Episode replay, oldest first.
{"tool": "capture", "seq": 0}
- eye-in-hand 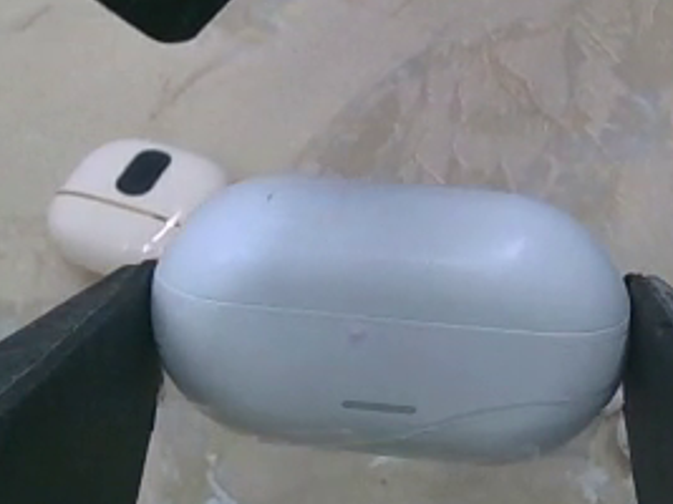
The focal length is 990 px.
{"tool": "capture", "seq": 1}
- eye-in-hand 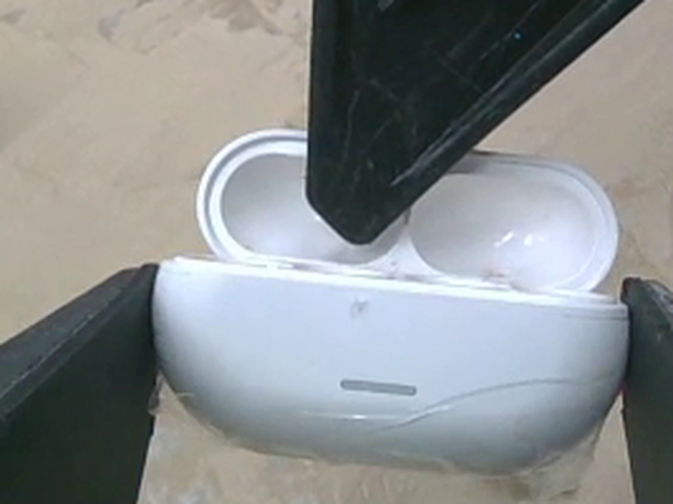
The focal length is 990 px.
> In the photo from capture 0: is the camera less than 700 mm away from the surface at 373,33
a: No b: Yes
b
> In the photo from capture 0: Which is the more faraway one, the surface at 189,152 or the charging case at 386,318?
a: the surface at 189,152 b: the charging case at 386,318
a
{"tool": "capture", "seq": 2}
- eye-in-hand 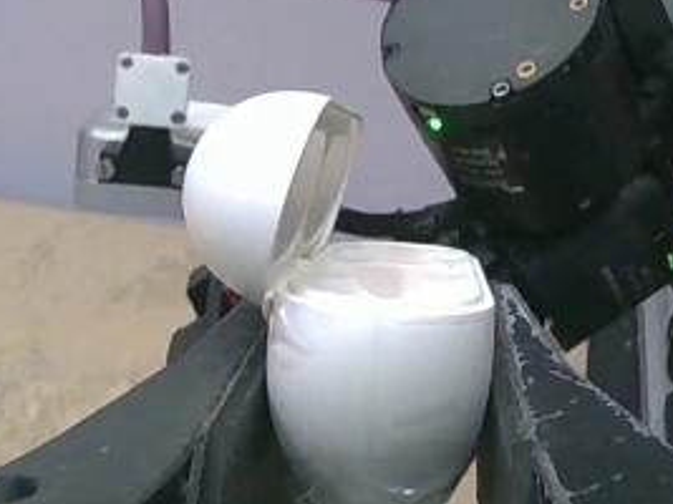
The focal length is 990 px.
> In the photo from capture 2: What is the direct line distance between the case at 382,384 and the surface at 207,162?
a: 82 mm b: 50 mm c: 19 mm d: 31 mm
d
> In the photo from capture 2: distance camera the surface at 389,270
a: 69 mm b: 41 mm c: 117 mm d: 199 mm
c
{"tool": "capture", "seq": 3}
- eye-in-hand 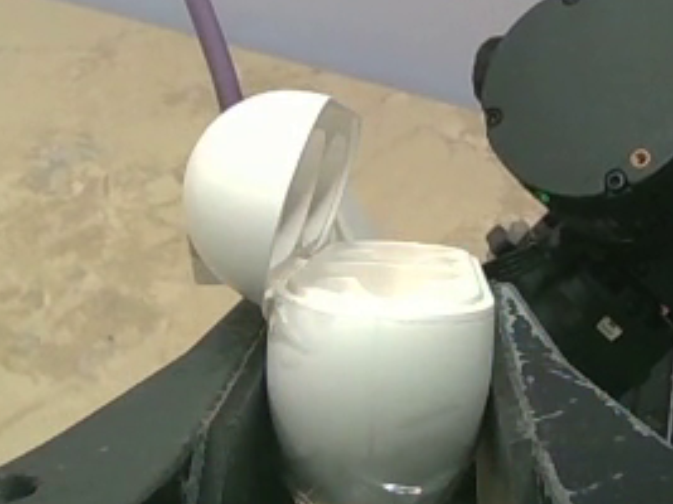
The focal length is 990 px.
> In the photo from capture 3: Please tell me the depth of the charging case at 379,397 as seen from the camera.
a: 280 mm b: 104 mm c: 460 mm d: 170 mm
b
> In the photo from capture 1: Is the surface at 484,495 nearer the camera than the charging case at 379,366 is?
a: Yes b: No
b
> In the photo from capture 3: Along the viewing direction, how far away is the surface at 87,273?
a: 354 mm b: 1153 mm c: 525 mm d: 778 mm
c
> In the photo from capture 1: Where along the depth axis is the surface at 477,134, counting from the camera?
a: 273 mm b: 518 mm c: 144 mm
c
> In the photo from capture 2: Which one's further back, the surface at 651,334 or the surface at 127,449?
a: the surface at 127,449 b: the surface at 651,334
b
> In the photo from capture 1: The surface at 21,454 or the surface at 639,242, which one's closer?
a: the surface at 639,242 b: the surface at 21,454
b
